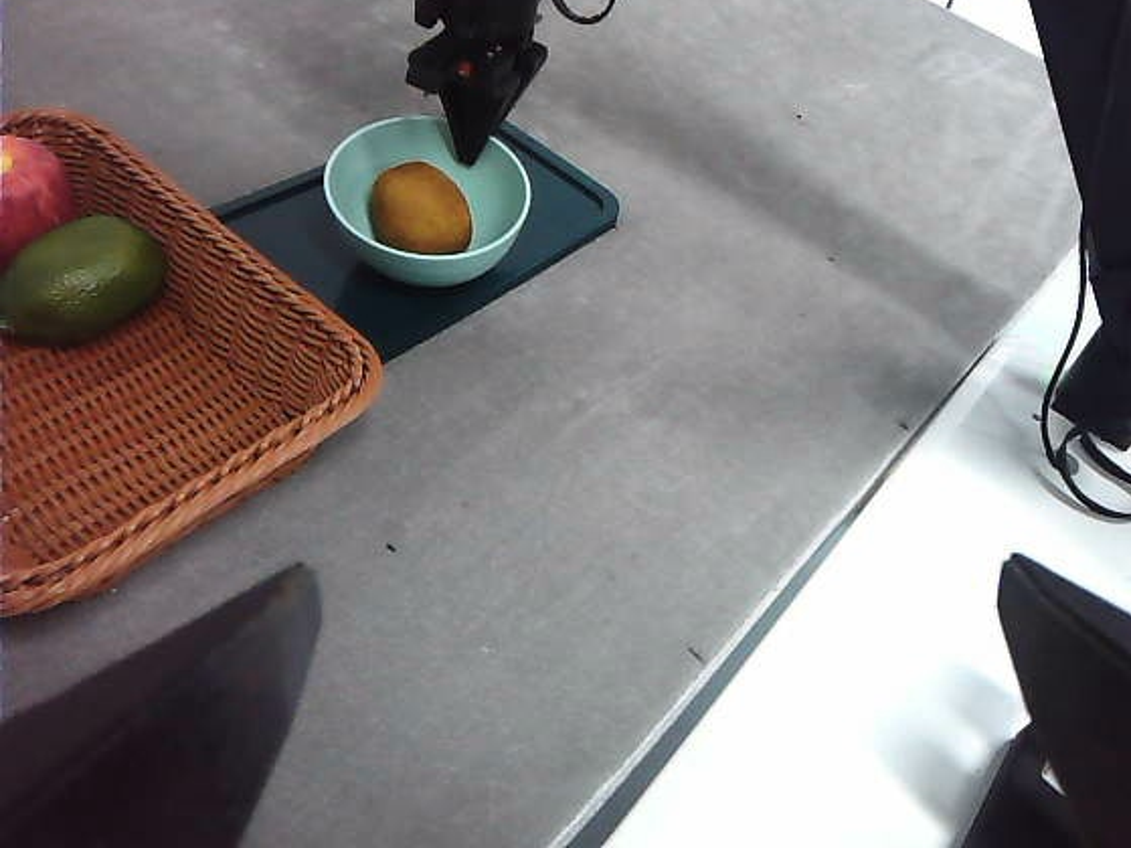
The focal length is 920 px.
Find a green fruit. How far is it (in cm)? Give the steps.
Location: (92, 272)
Opposite edges: (47, 232), (106, 331)
Size in the image = √((106 − 47)² + (331 − 232)²) = 115 px
Physical size ≈ 5.6 cm
Depth = focal length × physical size ÷ size in the image = 920 × 5.6 ÷ 115 = 44.8 cm
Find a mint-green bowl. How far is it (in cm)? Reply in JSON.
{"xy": [496, 185], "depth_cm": 60.4}
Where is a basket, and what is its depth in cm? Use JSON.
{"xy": [142, 432], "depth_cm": 45.7}
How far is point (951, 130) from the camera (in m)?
0.866
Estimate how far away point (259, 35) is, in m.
0.737
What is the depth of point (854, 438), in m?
0.568
